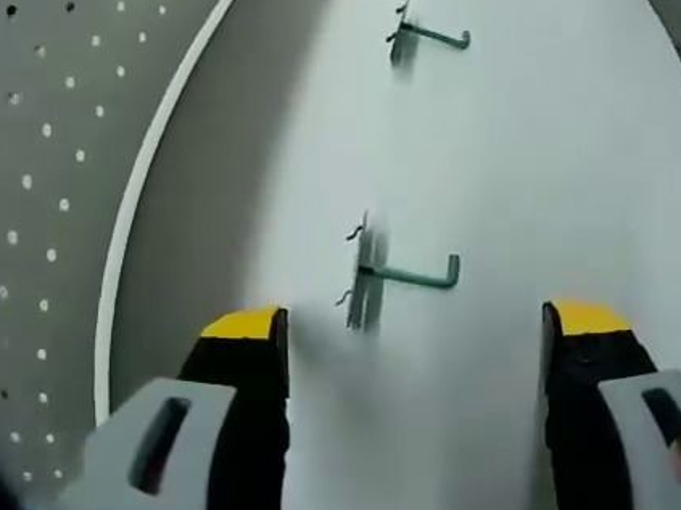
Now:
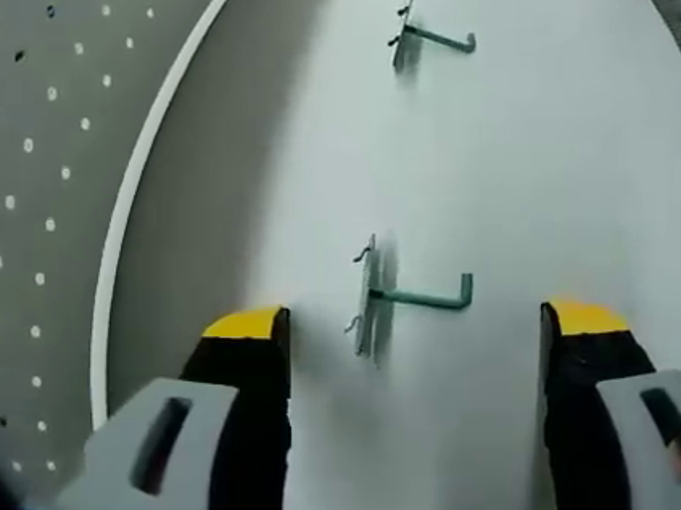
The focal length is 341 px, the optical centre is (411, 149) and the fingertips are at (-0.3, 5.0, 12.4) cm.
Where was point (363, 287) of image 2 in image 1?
[354, 263]
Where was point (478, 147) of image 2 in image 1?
[470, 138]
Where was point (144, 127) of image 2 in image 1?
[154, 119]
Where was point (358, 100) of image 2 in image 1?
[356, 93]
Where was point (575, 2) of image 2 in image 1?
[572, 1]
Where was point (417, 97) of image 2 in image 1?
[413, 91]
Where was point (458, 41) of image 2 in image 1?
[453, 37]
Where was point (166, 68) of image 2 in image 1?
[176, 64]
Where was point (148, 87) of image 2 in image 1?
[160, 79]
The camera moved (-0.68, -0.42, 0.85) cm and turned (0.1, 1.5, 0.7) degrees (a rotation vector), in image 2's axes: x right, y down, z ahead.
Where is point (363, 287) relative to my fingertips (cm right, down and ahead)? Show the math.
Match in image 1: (354, 263)
Lens distortion: too large to triangulate
Depth ≈ 11.7 cm
Right of the camera ≈ -1.8 cm
Down from the camera ≈ 5.1 cm
From the fingertips = (right, down, depth) - fingertips = (-1.8, 5.1, 11.7) - (-0.3, 5.0, 12.4) = (-1.5, 0.1, -0.7) cm
Between the fingers? yes
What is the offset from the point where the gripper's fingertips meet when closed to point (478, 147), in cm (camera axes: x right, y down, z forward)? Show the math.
Match in image 1: (470, 138)
Lens distortion: small
Without the rotation = (470, 138) rotated by (-0.1, -1.5, -0.7) degrees = (461, 138)
Disparity in x = 461 - 478 = -17 px
Pixels from centre = 461 - 411 = 50 px
Depth = (focal length · move right - pixels from centre · move ahead) / disparity = (341 · (-0.68) - 50 · 0.85) / (-17) = (-231.88 - 42.5) / (-17) = -274.38 / (-17) = 16.1 cm
Right of the camera = (x - centre x) · depth / focal length = (478 - 411) · 16.1 / 341 = 3.2 cm
Down from the camera = (y - centre y) · depth / focal length = (147 - 149) · 16.1 / 341 = -0.1 cm
From the fingertips = (right, down, depth) - fingertips = (3.2, -0.1, 16.1) - (-0.3, 5.0, 12.4) = (3.5, -5.1, 3.7) cm
Between the fingers? no
